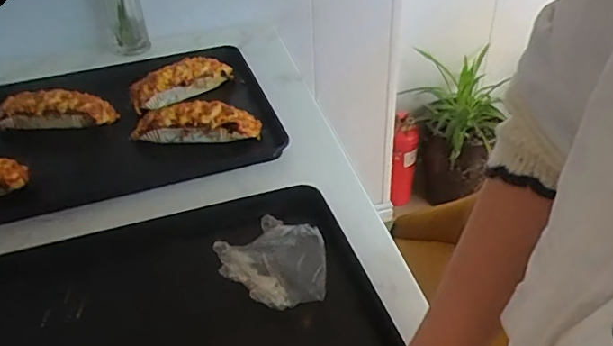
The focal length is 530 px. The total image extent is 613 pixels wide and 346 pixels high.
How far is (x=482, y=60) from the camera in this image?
64.60 inches

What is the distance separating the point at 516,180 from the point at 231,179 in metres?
0.523

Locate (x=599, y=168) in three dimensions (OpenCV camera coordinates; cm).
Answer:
(11.4, -0.2, 20.8)

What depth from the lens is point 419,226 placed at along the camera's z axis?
3.368ft

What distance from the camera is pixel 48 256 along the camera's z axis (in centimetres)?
67.1

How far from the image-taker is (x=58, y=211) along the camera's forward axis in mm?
760

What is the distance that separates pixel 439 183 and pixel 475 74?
1.257ft

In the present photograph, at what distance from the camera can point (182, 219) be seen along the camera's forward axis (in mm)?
702

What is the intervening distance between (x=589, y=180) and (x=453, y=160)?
138.5cm

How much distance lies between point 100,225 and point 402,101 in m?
1.207

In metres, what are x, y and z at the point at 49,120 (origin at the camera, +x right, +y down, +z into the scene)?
(-0.446, -0.091, 0.911)

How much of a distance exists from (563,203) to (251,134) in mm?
671

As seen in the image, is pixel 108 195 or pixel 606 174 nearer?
pixel 606 174

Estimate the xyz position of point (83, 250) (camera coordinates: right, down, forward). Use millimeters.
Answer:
(-292, 102, 689)

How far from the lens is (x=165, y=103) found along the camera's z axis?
3.146ft

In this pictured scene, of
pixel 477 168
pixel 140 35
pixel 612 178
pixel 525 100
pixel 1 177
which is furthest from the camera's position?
pixel 477 168

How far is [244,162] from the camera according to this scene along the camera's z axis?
0.815 m

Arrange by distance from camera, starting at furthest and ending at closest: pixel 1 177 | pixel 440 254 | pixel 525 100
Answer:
pixel 440 254 → pixel 1 177 → pixel 525 100

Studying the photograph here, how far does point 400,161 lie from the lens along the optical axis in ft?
5.747

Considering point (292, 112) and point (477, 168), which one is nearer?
point (292, 112)

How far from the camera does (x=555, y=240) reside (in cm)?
23.4

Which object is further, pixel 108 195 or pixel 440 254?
pixel 440 254

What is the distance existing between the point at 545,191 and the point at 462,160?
1.277 m
